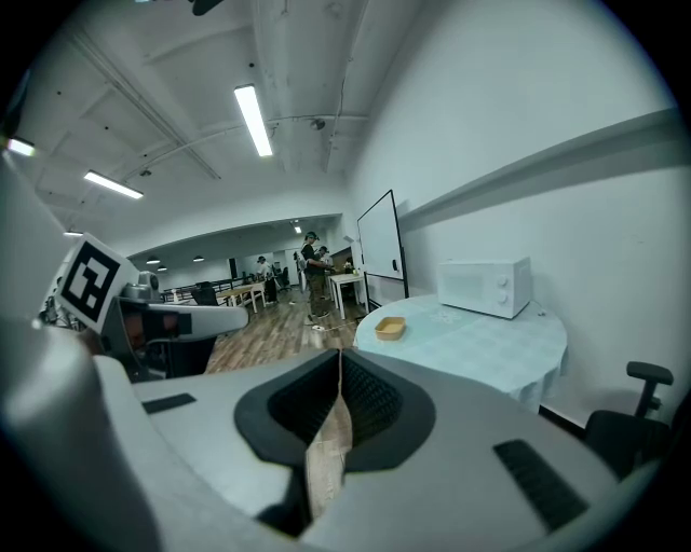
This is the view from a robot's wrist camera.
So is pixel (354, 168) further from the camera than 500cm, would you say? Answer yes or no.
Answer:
No.
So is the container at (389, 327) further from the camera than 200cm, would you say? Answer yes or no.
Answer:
No.
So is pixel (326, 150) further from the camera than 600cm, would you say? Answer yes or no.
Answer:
No.
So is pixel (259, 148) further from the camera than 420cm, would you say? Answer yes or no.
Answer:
No.
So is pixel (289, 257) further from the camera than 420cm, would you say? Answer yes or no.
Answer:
Yes.
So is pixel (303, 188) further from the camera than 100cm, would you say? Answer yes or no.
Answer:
Yes.
